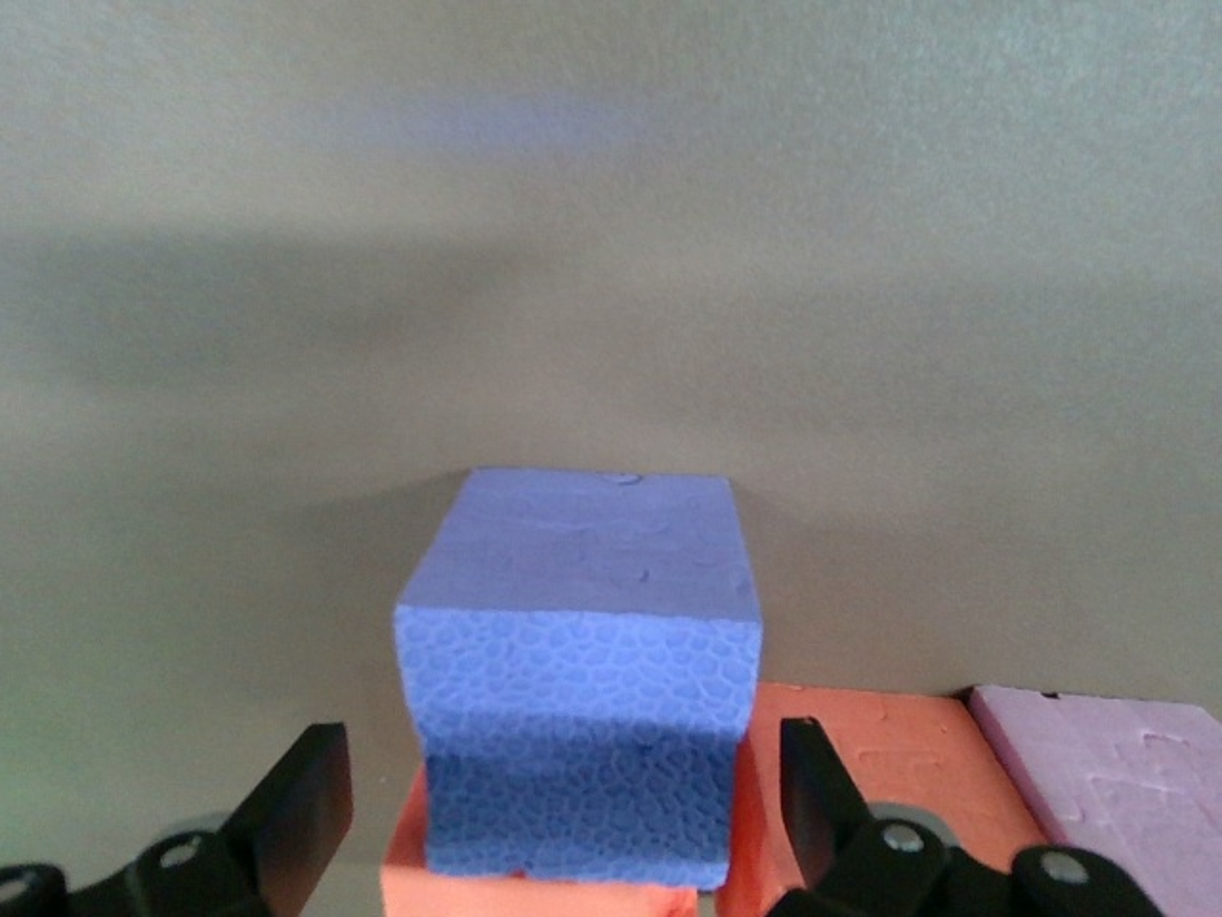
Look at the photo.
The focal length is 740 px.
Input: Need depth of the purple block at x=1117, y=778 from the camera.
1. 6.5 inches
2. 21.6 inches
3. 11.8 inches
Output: 1. 6.5 inches
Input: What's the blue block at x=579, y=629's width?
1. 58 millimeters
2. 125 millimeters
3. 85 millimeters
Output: 1. 58 millimeters
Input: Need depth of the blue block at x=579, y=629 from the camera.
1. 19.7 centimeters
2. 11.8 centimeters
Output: 2. 11.8 centimeters
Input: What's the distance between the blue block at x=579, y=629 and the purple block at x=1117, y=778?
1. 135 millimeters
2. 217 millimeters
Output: 1. 135 millimeters
